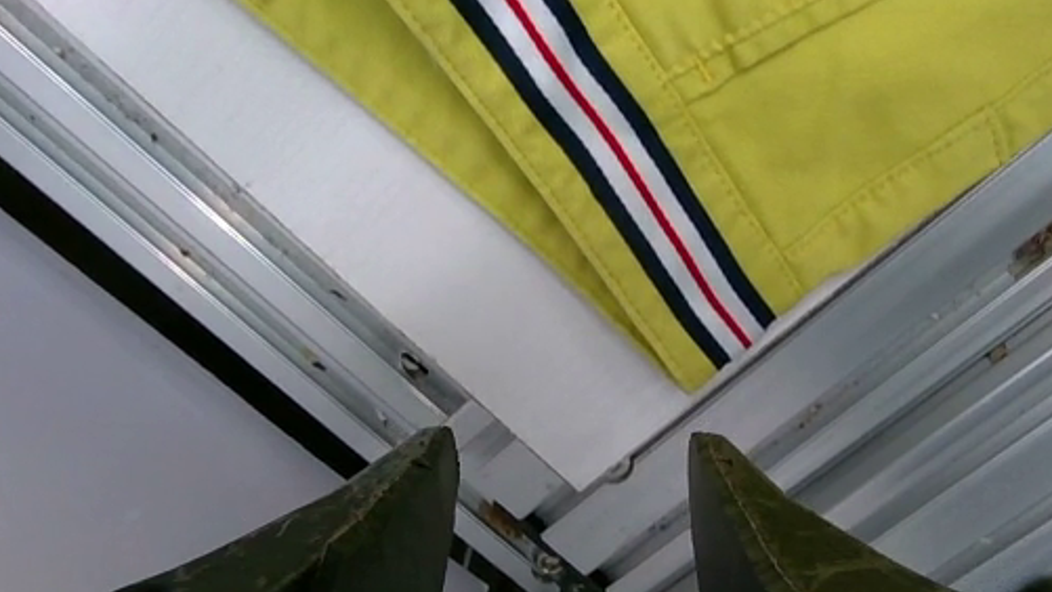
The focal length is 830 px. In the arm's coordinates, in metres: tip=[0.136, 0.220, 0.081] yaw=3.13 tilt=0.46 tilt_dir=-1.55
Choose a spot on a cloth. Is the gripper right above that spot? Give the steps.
Cloth: at (710, 70)
Going straight down, the gripper lands at: (586, 310)
Error right in the picture ~ 0.029 m
Error up in the picture ~ 0.059 m
Picture right, in the arm's axes = (cos(yaw), sin(yaw)) = (cos(3.13), sin(3.13)) = (-1.000, 0.012)
Picture up, in the arm's axes = (-sin(yaw), cos(yaw)) = (-0.012, -1.000)
Move = error right * picture right + error up * picture up = 0.029 * (-1.000, 0.012) + 0.059 * (-0.012, -1.000) = (-0.030, -0.059) m
Goal = tip + move = (0.136, 0.220) + (-0.030, -0.059) = (0.106, 0.161) m
Length of the move = sqrt((-0.030)**2 + (-0.059)**2) = 0.066 m
Lined up (within 0.02 m)? 0.066 >= 0.02, so no
